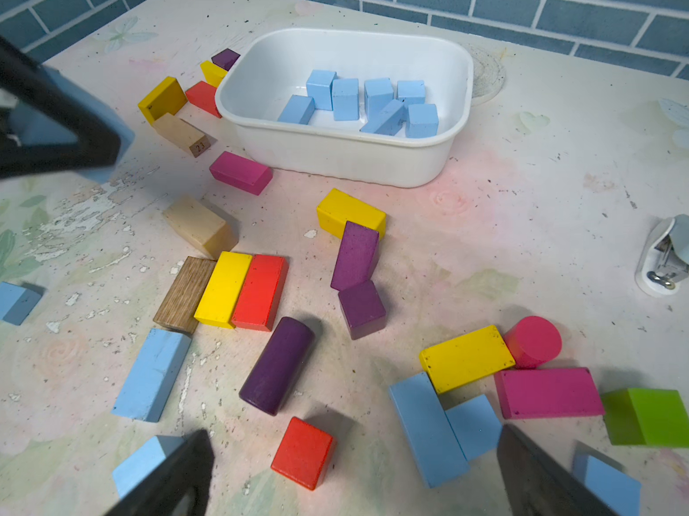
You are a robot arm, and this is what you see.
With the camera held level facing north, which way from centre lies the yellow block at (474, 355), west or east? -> east
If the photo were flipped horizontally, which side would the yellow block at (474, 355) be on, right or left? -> left
